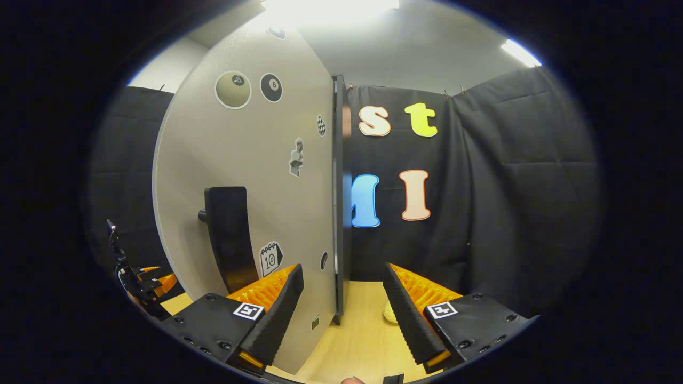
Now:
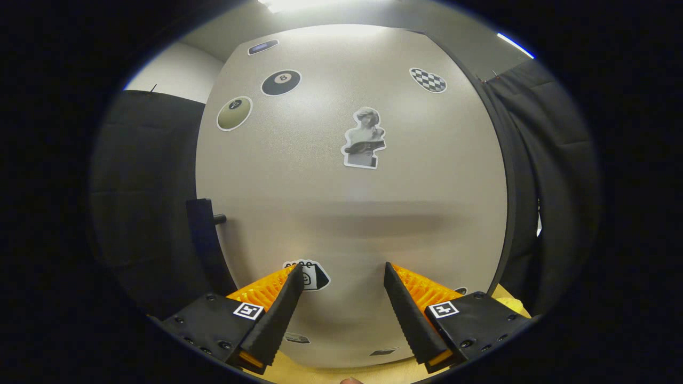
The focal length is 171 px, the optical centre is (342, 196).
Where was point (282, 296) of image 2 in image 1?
on the gripper
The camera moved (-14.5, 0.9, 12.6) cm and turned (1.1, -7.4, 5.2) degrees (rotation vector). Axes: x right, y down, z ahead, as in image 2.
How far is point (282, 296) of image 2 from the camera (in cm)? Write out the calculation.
Match in image 1: it moves with the camera, so can't triangulate
Depth: about 8.8 cm
